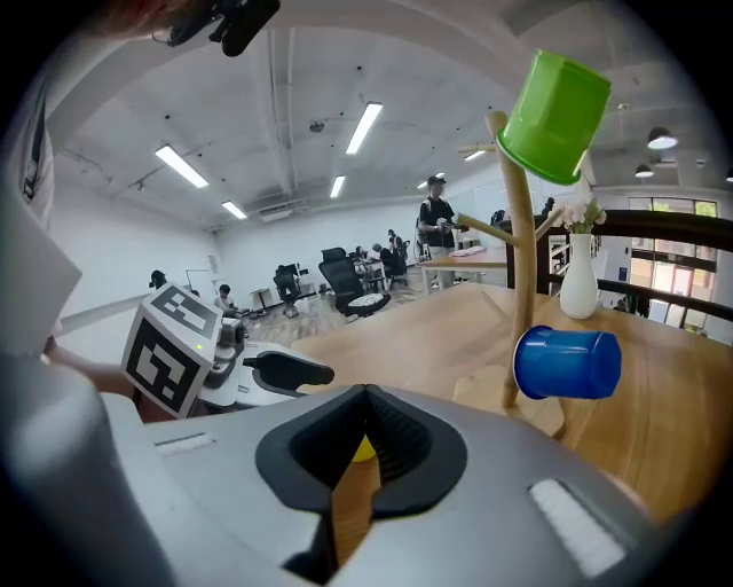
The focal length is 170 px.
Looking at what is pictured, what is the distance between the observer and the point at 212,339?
4.19 inches

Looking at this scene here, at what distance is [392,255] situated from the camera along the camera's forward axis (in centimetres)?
418.4

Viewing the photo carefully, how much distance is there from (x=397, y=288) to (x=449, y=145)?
175.50 inches

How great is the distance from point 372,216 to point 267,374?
18.710 feet

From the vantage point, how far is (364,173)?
15.282 feet

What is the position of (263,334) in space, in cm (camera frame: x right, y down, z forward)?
(-204.0, 71.6, 308.9)

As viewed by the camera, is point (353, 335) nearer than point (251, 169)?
Yes

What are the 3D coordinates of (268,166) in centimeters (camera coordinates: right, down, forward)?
(-217.6, -289.6, 296.6)

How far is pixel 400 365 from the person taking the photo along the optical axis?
1.118ft

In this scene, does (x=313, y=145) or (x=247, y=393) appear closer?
(x=247, y=393)

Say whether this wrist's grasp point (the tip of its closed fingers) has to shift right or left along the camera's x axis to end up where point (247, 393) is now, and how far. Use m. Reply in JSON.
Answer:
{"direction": "left", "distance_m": 0.088}

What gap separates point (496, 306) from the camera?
0.46 m

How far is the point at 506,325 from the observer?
1.176 ft

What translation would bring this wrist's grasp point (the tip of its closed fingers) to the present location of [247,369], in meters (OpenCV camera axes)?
(-0.104, 0.014, 0.029)

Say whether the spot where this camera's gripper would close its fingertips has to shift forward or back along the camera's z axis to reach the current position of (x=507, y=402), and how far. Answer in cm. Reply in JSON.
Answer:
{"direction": "forward", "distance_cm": 6.1}

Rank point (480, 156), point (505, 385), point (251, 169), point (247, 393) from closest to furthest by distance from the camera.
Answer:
point (247, 393) → point (505, 385) → point (251, 169) → point (480, 156)

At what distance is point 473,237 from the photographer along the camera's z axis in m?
4.77

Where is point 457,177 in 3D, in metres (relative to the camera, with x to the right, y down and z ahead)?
(2.940, -3.937, 4.578)

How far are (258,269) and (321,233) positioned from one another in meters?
2.29

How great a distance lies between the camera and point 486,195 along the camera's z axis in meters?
4.04

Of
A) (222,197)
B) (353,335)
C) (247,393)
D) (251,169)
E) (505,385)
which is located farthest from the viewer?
(222,197)

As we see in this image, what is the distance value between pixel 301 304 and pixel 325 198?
3344 mm

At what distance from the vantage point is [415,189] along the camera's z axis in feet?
17.28

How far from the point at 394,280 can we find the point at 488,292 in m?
3.93

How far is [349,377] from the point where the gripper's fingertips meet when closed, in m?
0.26

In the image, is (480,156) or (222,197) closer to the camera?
(222,197)

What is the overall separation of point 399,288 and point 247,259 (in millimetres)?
4642
